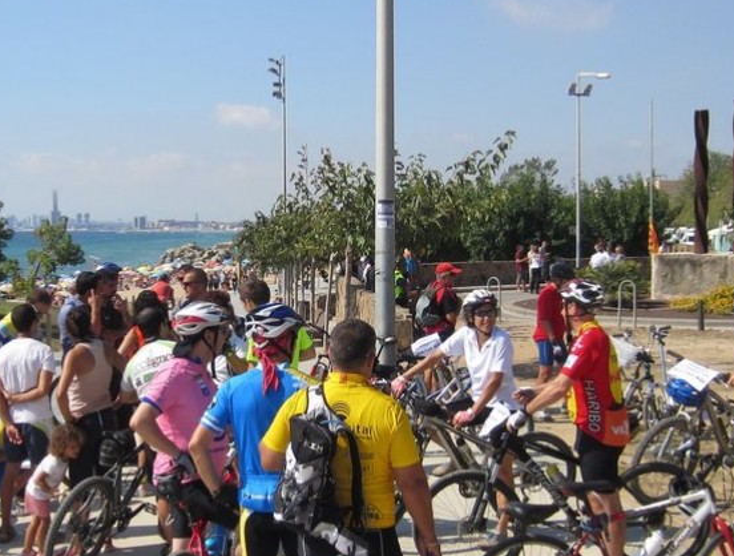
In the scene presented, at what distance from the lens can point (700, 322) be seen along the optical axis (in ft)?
66.5

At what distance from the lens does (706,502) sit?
494cm

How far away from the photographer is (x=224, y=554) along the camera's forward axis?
486 cm

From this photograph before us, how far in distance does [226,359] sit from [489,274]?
31.6 metres

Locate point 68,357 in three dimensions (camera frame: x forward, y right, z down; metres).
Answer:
(6.60, -1.95, 0.52)

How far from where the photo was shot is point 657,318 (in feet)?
75.5

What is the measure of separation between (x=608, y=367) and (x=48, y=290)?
4.87m

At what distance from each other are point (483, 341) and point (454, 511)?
4.16 feet

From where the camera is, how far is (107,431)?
684 cm

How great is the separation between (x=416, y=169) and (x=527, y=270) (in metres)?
19.7

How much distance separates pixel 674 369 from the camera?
7.65 m

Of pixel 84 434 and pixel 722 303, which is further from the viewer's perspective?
pixel 722 303

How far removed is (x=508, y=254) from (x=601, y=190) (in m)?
5.77

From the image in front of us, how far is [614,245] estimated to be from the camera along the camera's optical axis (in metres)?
42.7

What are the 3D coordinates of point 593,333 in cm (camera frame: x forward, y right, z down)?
(541, 122, 30)

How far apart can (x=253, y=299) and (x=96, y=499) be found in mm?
1767

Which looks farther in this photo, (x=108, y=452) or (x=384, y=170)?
(x=384, y=170)

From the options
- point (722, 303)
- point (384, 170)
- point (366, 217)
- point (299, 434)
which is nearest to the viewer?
point (299, 434)

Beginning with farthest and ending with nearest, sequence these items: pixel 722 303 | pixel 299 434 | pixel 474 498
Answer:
pixel 722 303 > pixel 474 498 > pixel 299 434

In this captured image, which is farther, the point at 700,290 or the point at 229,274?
the point at 229,274

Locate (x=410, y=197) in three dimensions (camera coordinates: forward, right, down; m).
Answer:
(16.28, 0.70, -1.30)

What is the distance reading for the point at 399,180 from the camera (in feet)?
56.0

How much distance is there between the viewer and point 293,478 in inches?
148
